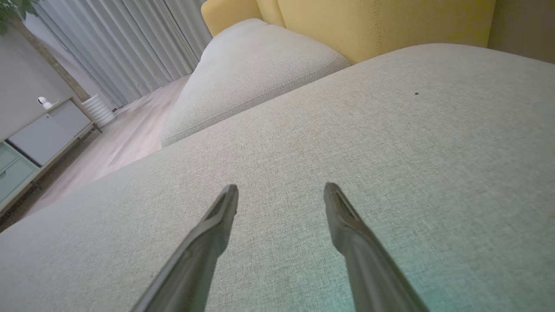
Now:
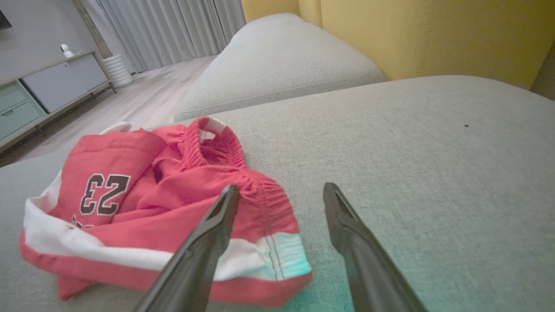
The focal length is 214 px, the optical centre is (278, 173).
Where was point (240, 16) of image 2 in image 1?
[206, 31]
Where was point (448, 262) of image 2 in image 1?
[406, 214]
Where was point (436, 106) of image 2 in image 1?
[390, 81]
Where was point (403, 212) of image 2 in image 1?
[365, 181]
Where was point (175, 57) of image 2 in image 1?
[152, 85]
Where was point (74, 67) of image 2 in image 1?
[56, 117]
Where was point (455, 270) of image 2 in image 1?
[412, 220]
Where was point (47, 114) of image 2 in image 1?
[40, 168]
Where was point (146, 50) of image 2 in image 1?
[122, 84]
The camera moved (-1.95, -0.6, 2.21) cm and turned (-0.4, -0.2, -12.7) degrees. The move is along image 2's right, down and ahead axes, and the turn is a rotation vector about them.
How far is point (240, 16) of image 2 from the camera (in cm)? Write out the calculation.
In image 1: (206, 31)
Lens distortion: small
Without the rotation = (206, 31) rotated by (0.4, 0.2, 12.7) degrees = (240, 17)
Shift in y = 17 − 16 = 1 px, too small to triangulate
Depth by eye ≈ 297.2 cm
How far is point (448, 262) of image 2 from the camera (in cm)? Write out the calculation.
In image 1: (406, 214)
Lens distortion: too large to triangulate
Depth by eye ≈ 11.7 cm
